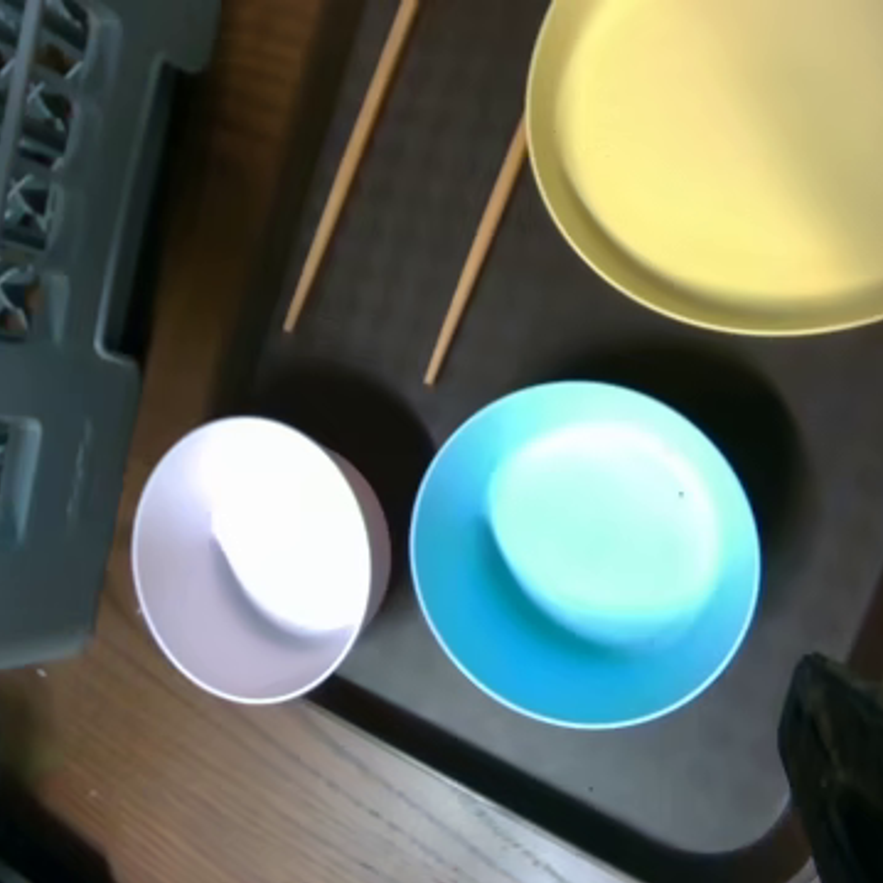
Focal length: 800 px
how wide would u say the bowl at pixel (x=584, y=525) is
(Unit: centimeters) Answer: Roughly 11.9 centimeters.
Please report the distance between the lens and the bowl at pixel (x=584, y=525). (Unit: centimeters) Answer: Roughly 31.7 centimeters.
